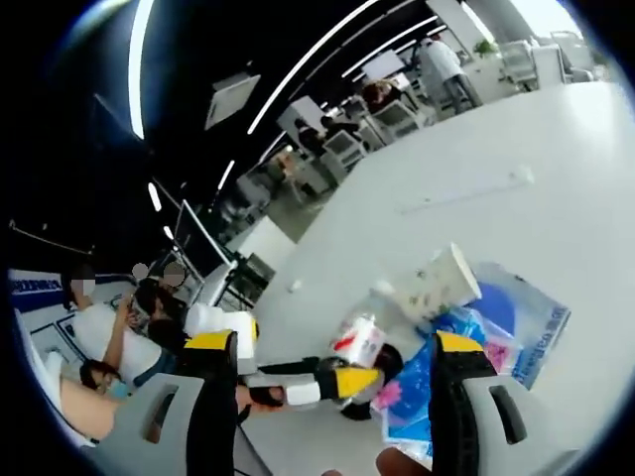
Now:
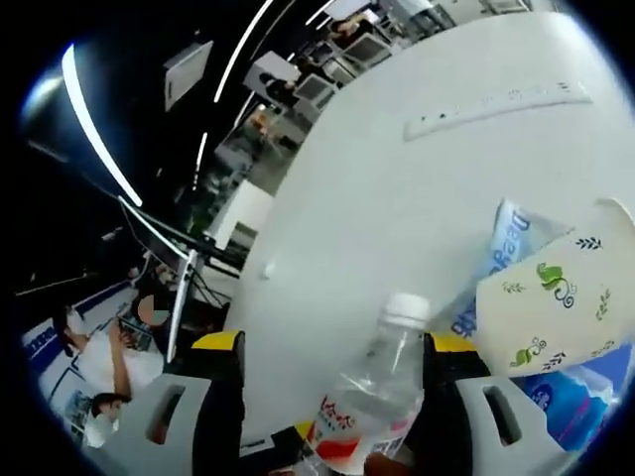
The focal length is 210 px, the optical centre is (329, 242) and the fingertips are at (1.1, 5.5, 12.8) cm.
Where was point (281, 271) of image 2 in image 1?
[304, 289]
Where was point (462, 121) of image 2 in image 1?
[443, 202]
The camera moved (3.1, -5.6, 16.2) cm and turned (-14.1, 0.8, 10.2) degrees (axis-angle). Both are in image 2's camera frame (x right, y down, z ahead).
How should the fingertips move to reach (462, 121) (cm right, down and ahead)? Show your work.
Match in image 1: (443, 202)
Lens distortion: too large to triangulate
Estimated depth ≈ 18.8 cm
Right of the camera ≈ 16.4 cm
Down from the camera ≈ -14.9 cm
Offset = (right, down, depth) - fingertips = (16.4, -14.9, 18.8) - (1.1, 5.5, 12.8) = (15.3, -20.4, 6.0) cm
Between the fingers? no
